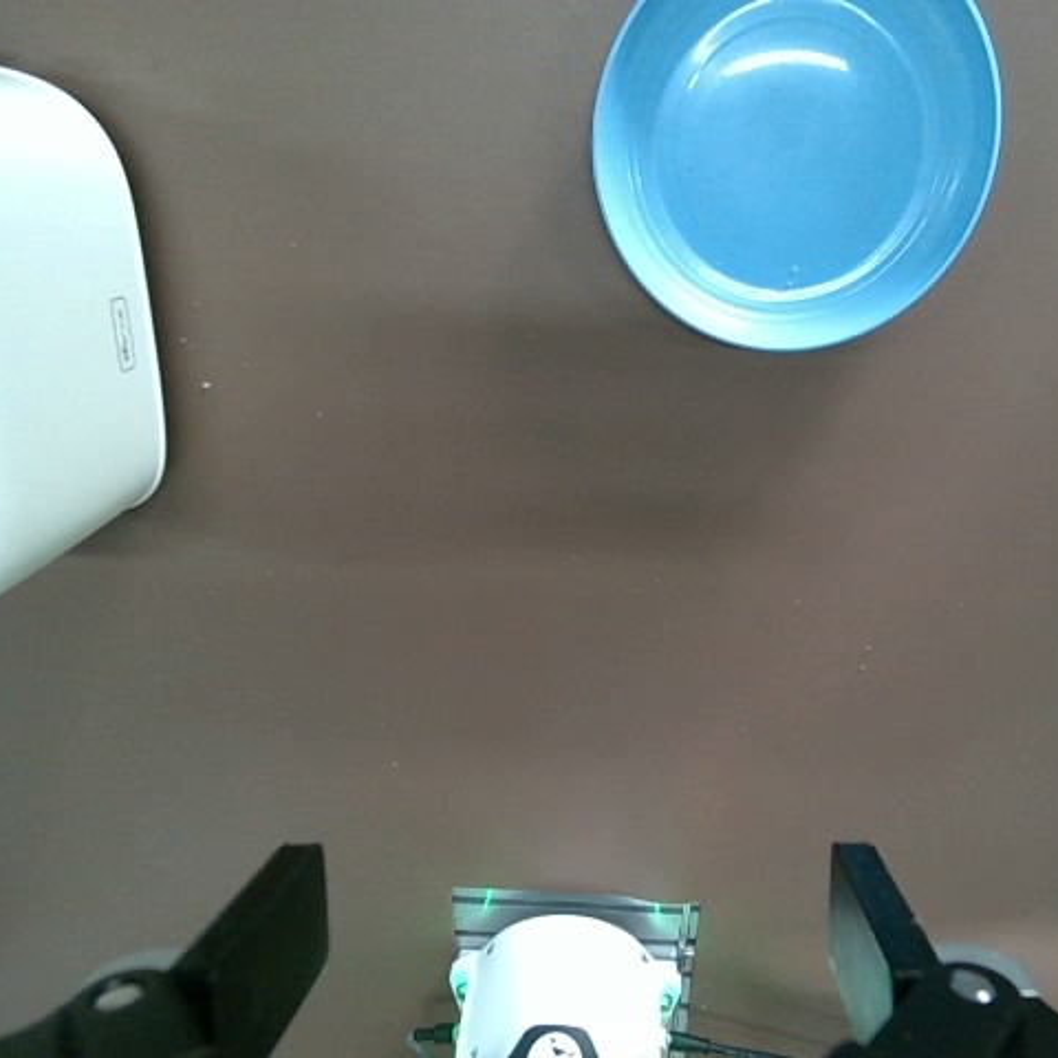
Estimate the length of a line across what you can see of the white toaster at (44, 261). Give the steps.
True size ~ 23.0 cm
Edges: (44, 82), (44, 565)
Size in pixels = 565 - 82 = 483 px
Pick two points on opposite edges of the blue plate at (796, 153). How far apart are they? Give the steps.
True size ~ 19.5 cm
Edges: (596, 175), (992, 175)
Size in pixels = 992 - 596 = 396 px
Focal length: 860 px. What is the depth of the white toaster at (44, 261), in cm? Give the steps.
Depth = focal length * true size / size in pixels = 860 * 23.0 / 483 = 41.0 cm
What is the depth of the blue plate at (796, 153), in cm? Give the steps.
Depth = focal length * true size / size in pixels = 860 * 19.5 / 396 = 42.3 cm
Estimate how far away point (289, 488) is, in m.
0.521
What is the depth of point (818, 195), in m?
0.441
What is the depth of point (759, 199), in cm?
44.3
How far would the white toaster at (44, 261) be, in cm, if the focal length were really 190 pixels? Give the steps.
Depth = focal length * true size / size in pixels = 190 * 23.0 / 483 = 9.0 cm
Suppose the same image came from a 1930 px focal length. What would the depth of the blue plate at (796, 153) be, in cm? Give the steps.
Depth = focal length * true size / size in pixels = 1930 * 19.5 / 396 = 95.0 cm
